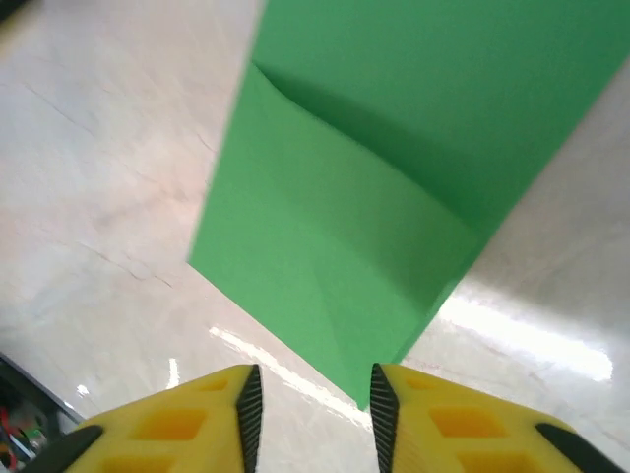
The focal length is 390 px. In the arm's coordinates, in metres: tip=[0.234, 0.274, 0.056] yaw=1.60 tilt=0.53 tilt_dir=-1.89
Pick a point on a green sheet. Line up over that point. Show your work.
Green sheet: pixel (395, 125)
Spot straight below the gripper: (383, 304)
Offset right in the picture ≈ 0.002 m
Offset up in the picture ≈ 0.060 m
Picture right, in the arm's axes = (cos(yaw), sin(yaw)) = (cos(1.60), sin(1.60)) = (-0.029, 1.000)
Picture up, in the arm's axes = (-sin(yaw), cos(yaw)) = (-1.000, -0.029)
Move = offset right · picture right + offset up · picture up = 0.002 · (-0.029, 1.000) + 0.060 · (-1.000, -0.029) = (-0.060, 0.000) m
New position = tip + move = (0.234, 0.274) + (-0.060, 0.000) = (0.174, 0.274) m
Distance to move = √((-0.060)² + 0.000²) = 0.060 m
Lined up before moving (within 0.02 m)? 0.060 ≥ 0.02, so no
